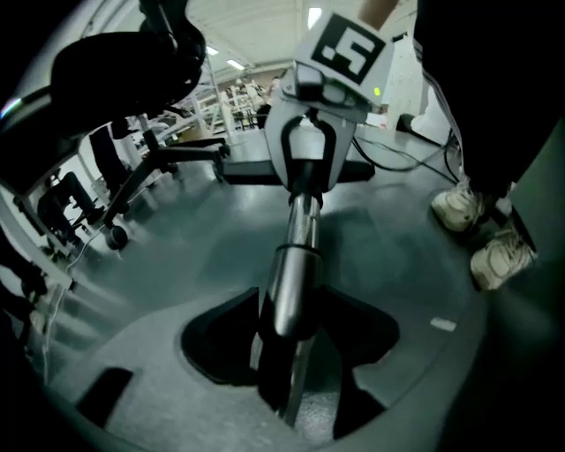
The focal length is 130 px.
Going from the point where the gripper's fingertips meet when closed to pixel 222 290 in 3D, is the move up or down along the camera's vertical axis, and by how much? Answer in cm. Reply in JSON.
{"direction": "down", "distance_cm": 3.2}

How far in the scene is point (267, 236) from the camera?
0.211 meters

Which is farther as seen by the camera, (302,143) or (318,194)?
(302,143)

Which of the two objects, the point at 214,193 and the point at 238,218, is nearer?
the point at 238,218

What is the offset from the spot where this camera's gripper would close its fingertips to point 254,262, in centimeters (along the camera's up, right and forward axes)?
(0.1, -5.0, 6.9)

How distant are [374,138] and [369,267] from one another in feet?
2.807

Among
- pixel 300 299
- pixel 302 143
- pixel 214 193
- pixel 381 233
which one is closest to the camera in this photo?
pixel 300 299

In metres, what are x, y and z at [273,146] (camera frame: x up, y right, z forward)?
(0.095, -0.015, 0.149)

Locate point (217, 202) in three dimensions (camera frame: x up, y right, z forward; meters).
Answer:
(0.055, -0.166, 0.304)

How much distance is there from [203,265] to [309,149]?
0.544 m

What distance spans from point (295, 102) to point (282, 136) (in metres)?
0.042

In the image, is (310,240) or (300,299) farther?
(310,240)

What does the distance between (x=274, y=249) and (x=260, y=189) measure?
18.1cm

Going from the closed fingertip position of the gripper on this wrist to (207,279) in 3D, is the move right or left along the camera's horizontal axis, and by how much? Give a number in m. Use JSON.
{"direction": "left", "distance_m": 0.118}

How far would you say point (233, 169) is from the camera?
193 mm

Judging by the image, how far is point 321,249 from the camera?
184 mm

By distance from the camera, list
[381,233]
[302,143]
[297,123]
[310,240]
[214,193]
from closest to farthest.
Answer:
[310,240]
[297,123]
[381,233]
[214,193]
[302,143]

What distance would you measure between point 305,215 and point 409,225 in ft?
0.716

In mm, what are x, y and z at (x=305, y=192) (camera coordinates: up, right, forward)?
(34, 21, 140)

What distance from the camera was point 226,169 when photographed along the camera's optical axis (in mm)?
195

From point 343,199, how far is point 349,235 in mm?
96

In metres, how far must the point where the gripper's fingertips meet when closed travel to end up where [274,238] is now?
0.104

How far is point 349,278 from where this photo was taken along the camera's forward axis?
0.149 metres

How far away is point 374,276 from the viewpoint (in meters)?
0.144

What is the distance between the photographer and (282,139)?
144mm

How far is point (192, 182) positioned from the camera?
437mm

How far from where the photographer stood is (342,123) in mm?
128
